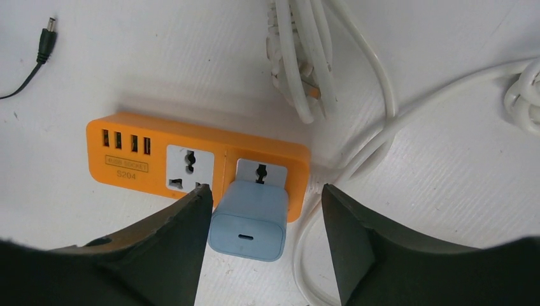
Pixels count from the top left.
Prompt: What's the sideways direction that gets the gripper clear of the light blue charger plug?
Response: right

Prompt: The orange rectangular plastic power strip right of jaws? Return a boolean.
Response: false

Prompt: To reach the orange rectangular plastic power strip in this image, which way should the light blue charger plug go vertically?
Response: up

Prompt: With a forward move of 1.9 centimetres, do the fingertips end up beyond where they'd be level with the orange rectangular plastic power strip? Return a boolean.
Response: false

